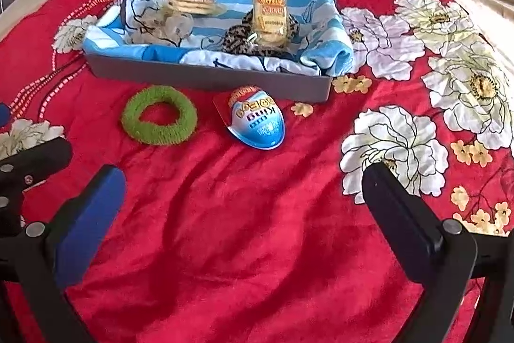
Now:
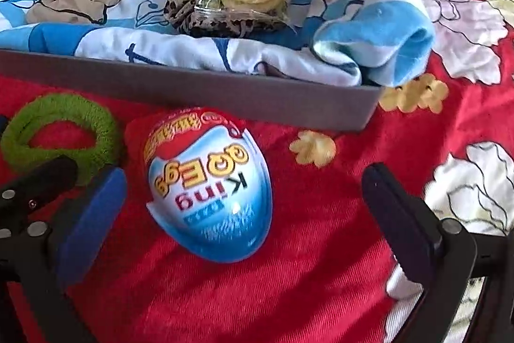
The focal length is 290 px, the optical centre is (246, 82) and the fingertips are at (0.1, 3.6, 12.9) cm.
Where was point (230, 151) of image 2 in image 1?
[268, 99]
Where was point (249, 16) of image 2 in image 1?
[270, 48]
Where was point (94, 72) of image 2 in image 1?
[191, 72]
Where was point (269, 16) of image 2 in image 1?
[279, 48]
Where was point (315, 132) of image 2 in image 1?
[303, 103]
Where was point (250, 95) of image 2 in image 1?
[274, 82]
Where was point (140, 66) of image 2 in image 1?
[221, 69]
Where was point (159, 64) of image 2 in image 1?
[231, 68]
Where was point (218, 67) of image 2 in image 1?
[260, 69]
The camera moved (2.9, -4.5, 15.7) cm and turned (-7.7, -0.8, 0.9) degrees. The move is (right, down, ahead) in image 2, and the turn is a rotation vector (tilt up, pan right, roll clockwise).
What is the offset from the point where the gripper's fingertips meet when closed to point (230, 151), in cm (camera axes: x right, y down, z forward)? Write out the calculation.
Same point in image 1: (268, 99)
Lens distortion: small
Corrected for the turn = (268, 99) rotated by (7.7, 0.8, -0.9) degrees = (272, 60)
Shift in y = 60 - 151 = -91 px
Pixels from centre = 60 - 82 = -22 px
Depth = (focal length · move down - pixels from centre · move ahead) / shift = (290 · (-4.5) - (-22) · 15.7) / (-91) = (-1305 - (-345.4)) / (-91) = -959.6 / (-91) = 10.5 cm
Right of the camera = (x - centre x) · depth / focal length = (230 - 246) · 10.5 / 290 = -0.6 cm
Down from the camera = (y - centre y) · depth / focal length = (151 - 82) · 10.5 / 290 = 2.5 cm
Offset = (right, down, depth) - fingertips = (-0.6, 2.5, 10.5) - (0.1, 3.6, 12.9) = (-0.7, -1.1, -2.4) cm
If I closed now, would that point be between the fingertips? maybe
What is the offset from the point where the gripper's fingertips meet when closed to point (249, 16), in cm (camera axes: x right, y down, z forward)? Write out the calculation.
Same point in image 1: (270, 48)
Lens distortion: small
Corrected for the turn = (270, 48) rotated by (7.7, 0.8, -0.9) degrees = (274, 7)
Shift in x = 274 - 249 = 25 px
Pixels from centre = 274 - 246 = 28 px
Depth = (focal length · move right - pixels from centre · move ahead) / shift = (290 · 2.9 - 28 · 15.7) / 25 = (841 - 439.6) / 25 = 401.4 / 25 = 16.1 cm
Right of the camera ≈ 0.2 cm
Down from the camera ≈ -3.8 cm
Offset = (right, down, depth) - fingertips = (0.2, -3.8, 16.1) - (0.1, 3.6, 12.9) = (0.1, -7.4, 3.2) cm
If I closed now, would that point be between the fingertips? no
